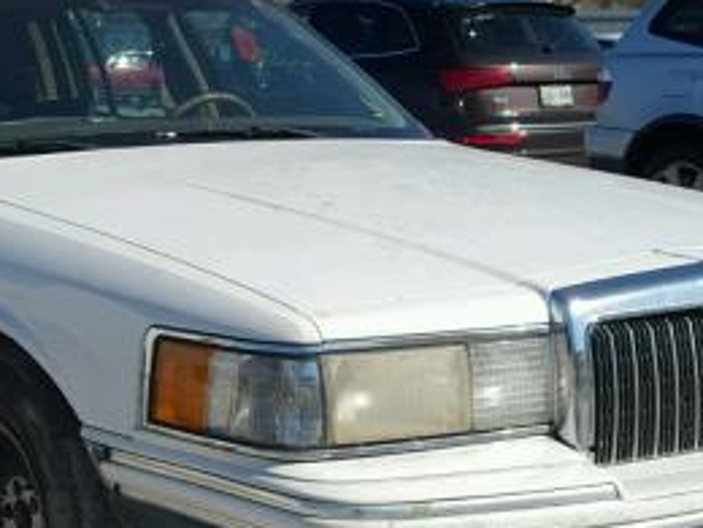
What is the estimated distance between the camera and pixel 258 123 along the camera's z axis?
4.68m

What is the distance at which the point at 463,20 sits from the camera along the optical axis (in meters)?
10.7

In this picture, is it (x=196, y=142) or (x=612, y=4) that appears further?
(x=612, y=4)

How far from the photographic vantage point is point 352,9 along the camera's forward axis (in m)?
11.3

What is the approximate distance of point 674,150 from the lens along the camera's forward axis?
398 inches

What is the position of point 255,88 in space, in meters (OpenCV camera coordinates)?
(-0.28, -0.52, 4.85)

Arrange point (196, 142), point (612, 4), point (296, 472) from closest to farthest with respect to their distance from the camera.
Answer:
point (296, 472) < point (196, 142) < point (612, 4)

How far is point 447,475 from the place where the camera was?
299 centimetres

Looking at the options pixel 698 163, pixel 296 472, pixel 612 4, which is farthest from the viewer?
pixel 612 4

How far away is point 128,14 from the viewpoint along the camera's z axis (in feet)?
15.6

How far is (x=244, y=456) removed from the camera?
2997 mm

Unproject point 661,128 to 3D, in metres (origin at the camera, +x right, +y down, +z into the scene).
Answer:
(1.87, -0.82, 10.12)

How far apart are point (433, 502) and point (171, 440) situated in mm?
521

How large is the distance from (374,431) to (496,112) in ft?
24.7

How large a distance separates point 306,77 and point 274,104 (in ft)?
0.89

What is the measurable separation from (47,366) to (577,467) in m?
1.09

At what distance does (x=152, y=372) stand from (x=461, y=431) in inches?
23.5

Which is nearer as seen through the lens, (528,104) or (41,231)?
(41,231)

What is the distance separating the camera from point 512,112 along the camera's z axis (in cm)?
1046

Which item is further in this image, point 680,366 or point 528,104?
point 528,104

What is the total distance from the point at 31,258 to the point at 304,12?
28.3ft

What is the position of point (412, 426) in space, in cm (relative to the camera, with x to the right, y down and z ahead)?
(11, 30, 304)

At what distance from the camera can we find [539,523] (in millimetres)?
2993
